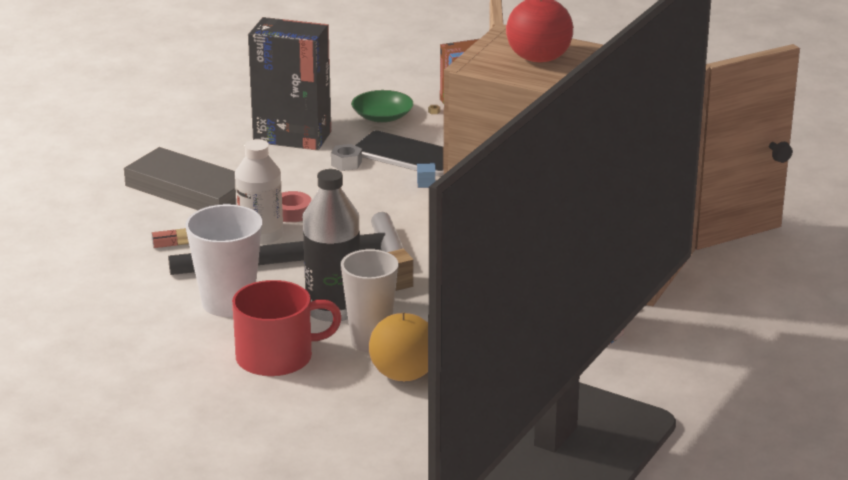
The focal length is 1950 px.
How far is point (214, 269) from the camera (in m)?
2.32
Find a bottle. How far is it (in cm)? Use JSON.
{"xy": [329, 242], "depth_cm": 229.7}
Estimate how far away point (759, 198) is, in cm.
250.6
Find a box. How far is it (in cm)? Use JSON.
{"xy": [290, 82], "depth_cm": 269.8}
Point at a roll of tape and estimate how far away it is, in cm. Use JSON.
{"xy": [294, 205], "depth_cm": 259.8}
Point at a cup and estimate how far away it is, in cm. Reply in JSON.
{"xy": [368, 292], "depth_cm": 224.3}
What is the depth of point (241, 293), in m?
2.27
